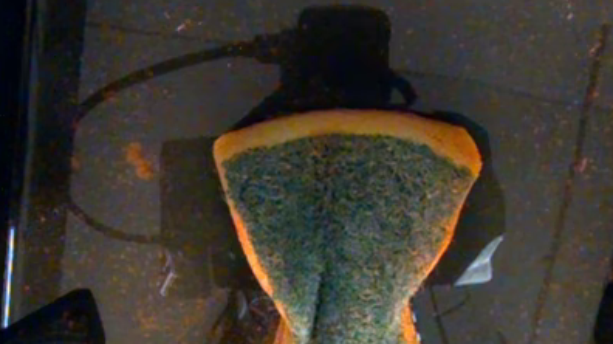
The sponge located at 344,244 lies at roughly 4 in from the camera.
Measured from the camera, the farther of the point at 127,140 and the point at 284,254 is the point at 127,140.
Judging by eye, the point at 225,64 is 5 in from the camera.
The distance between the lens and the point at 553,323 is 5 in.
